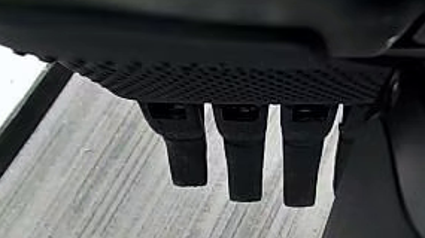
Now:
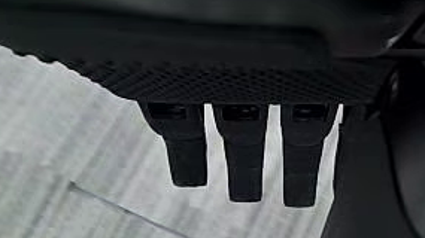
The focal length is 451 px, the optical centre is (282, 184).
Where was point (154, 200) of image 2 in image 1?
out of view
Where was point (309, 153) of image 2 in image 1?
on the gripper
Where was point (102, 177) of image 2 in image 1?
out of view
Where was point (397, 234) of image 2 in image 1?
on the gripper
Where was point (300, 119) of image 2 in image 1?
on the gripper
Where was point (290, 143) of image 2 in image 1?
on the gripper
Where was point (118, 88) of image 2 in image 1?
on the gripper
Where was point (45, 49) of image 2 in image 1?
on the gripper
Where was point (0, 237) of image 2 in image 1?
out of view
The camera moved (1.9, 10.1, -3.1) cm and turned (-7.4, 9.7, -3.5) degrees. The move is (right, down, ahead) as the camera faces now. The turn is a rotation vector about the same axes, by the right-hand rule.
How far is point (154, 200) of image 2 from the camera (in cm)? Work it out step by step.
In image 1: out of view, so can't triangulate
Depth by eye ≈ 57.7 cm
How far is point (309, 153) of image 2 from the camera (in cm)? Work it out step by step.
In image 1: it moves with the camera, so can't triangulate
Depth by eye ≈ 17.3 cm
